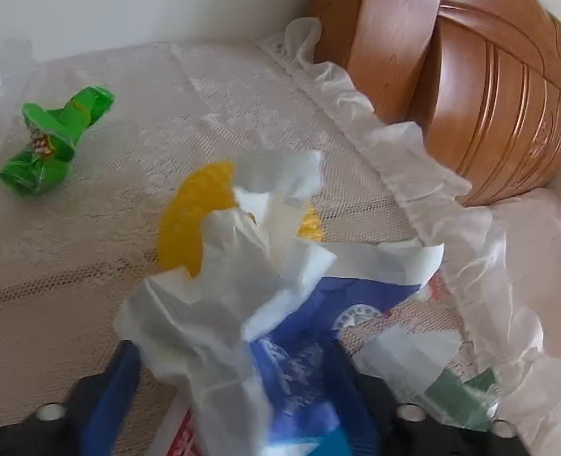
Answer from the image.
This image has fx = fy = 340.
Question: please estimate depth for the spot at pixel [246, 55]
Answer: Approximately 0.355m.

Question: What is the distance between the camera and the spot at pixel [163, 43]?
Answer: Approximately 0.340m.

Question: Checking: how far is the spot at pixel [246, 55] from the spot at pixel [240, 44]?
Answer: Approximately 0.034m.

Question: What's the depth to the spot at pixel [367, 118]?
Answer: Approximately 0.303m.

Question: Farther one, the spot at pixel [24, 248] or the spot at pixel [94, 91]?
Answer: The spot at pixel [94, 91].

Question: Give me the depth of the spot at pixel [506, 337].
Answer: Approximately 0.194m.

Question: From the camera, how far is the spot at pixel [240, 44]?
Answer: Approximately 0.374m.

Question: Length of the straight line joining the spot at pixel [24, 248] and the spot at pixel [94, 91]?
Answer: Approximately 0.115m.

